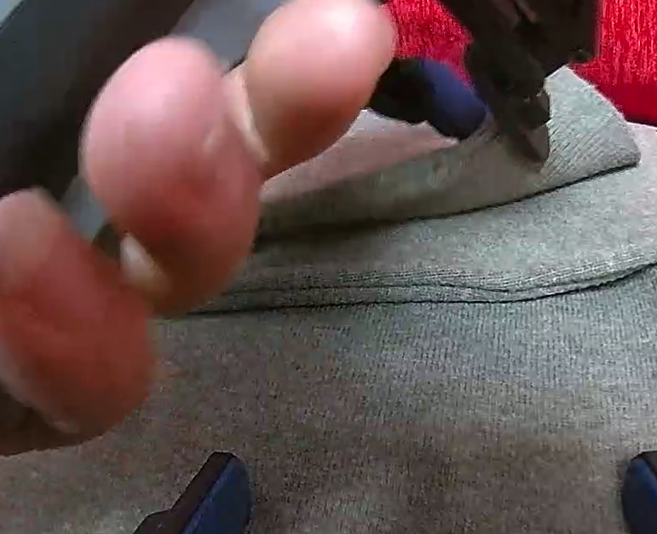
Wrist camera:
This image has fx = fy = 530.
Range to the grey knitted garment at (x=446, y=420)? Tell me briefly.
Approximately 4.7 inches.

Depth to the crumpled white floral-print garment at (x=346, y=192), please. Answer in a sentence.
I don't see the crumpled white floral-print garment anywhere in the frame.

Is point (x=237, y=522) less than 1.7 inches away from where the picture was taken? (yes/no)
No.

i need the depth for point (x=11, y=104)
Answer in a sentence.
It's about 1.6 inches away.

